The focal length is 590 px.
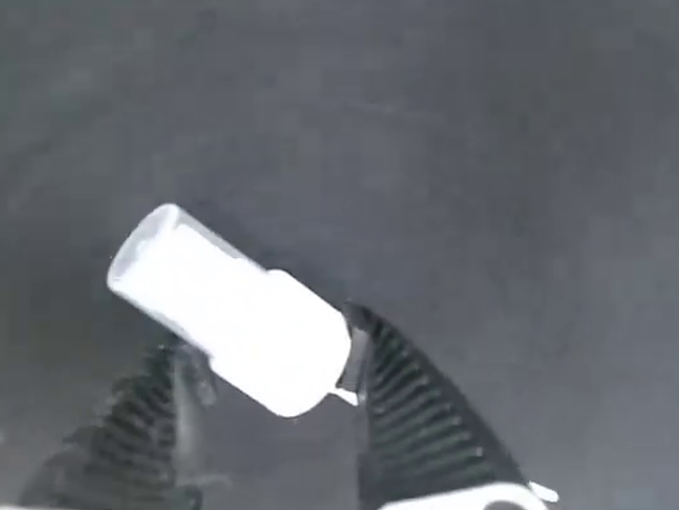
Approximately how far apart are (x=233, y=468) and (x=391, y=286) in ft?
0.190

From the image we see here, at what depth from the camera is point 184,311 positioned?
0.345ft

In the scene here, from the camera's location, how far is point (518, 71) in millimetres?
103

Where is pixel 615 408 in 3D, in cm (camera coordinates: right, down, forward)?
(7.6, 4.2, 16.7)

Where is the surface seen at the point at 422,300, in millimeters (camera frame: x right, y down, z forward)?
(18, 10, 126)

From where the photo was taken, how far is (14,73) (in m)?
0.081

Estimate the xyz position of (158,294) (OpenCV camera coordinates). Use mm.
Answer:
(-32, 7, 102)

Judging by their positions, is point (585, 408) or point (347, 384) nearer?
point (347, 384)

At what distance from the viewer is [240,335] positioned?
11.0cm

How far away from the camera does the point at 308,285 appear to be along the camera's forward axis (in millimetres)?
115

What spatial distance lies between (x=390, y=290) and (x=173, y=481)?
0.055m

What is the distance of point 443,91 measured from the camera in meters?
0.101

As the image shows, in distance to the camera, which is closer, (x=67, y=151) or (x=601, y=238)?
(x=67, y=151)

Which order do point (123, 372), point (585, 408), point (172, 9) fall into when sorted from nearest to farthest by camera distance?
point (172, 9)
point (123, 372)
point (585, 408)

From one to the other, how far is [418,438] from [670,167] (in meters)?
0.078

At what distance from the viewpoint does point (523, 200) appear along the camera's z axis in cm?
11.9

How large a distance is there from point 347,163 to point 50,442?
0.082m

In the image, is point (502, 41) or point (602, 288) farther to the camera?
point (602, 288)

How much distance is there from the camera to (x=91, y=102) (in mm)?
86

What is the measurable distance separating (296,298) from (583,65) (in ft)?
0.217

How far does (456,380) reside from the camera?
5.62 inches

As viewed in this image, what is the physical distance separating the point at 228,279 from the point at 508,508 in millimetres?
57

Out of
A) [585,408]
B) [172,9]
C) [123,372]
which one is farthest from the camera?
[585,408]
